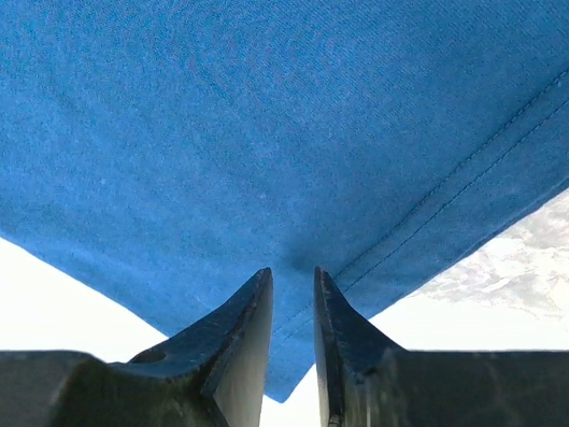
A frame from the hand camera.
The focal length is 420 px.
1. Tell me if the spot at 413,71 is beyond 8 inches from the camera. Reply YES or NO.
NO
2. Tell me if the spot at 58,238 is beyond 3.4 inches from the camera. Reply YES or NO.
YES
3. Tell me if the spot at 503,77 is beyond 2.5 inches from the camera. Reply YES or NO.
YES
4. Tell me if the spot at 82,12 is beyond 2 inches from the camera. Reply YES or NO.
YES
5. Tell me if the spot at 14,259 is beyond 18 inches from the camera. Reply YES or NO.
NO
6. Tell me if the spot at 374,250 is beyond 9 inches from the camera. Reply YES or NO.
NO
